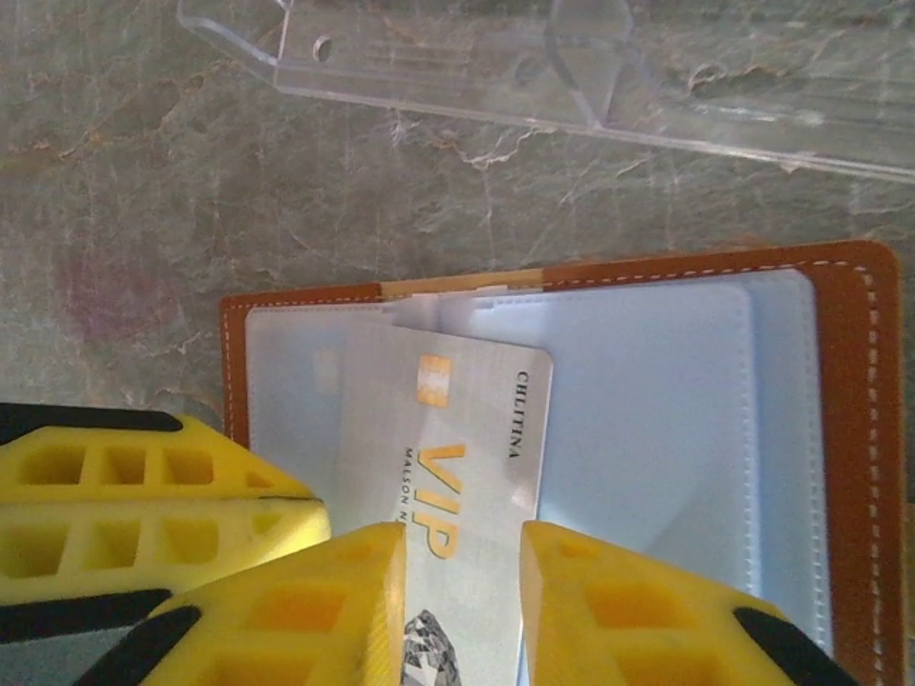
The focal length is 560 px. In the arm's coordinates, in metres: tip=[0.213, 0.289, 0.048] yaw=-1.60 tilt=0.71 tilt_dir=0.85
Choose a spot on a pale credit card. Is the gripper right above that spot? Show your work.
Pale credit card: pixel (443, 425)
Spot straight below the gripper: (533, 507)
Offset right in the picture ≈ -0.022 m
Offset up in the picture ≈ 0.014 m
Picture right, in the arm's axes = (cos(yaw), sin(yaw)) = (cos(-1.60), sin(-1.60)) = (-0.029, -1.000)
Picture up, in the arm's axes = (-sin(yaw), cos(yaw)) = (1.000, -0.029)
Move = offset right × picture right + offset up × picture up = -0.022 × (-0.029, -1.000) + 0.014 × (1.000, -0.029) = (0.015, 0.022) m
Target = tip + move = (0.213, 0.289) + (0.015, 0.022) = (0.228, 0.311) m
Distance to move = √(0.015² + 0.022²) = 0.027 m
Lined up (within 0.02 m)? 0.027 ≥ 0.02, so no
